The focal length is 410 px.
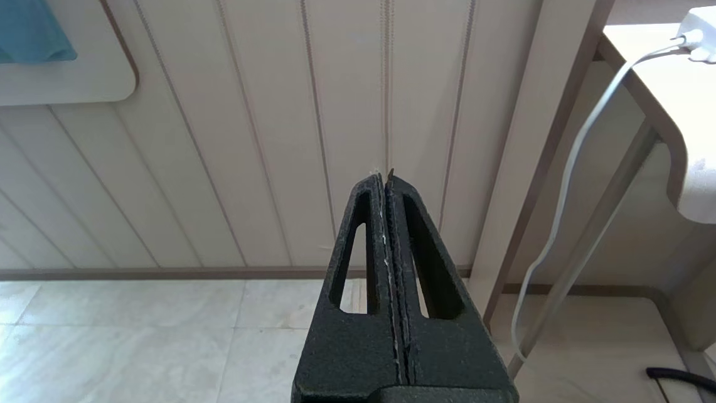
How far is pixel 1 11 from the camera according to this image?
51.1 cm

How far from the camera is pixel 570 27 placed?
43.0 centimetres

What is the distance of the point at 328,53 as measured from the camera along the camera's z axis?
1.958ft

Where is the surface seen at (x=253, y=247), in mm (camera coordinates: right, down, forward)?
(-239, 104, 917)

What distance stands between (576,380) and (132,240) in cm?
101.5

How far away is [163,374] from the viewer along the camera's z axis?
841mm

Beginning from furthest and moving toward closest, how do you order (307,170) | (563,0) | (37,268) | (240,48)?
1. (37,268)
2. (307,170)
3. (240,48)
4. (563,0)

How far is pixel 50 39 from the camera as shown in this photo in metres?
0.551

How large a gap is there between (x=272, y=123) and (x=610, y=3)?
0.488m

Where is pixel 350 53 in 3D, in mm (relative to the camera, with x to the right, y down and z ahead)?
(-12, -217, 597)

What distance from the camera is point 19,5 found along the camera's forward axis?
51.1 cm

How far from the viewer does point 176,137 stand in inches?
27.50

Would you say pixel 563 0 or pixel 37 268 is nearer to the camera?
pixel 563 0

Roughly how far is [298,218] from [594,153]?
56.6 cm

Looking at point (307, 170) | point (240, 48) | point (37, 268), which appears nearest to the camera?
point (240, 48)

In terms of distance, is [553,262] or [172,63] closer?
[172,63]

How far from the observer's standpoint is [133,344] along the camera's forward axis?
886 mm

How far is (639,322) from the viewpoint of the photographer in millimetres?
932

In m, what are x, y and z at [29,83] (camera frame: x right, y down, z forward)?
(-0.508, -0.183, 0.610)

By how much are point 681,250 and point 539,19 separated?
668mm

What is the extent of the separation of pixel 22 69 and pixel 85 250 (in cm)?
47.0

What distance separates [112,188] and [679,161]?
863 mm
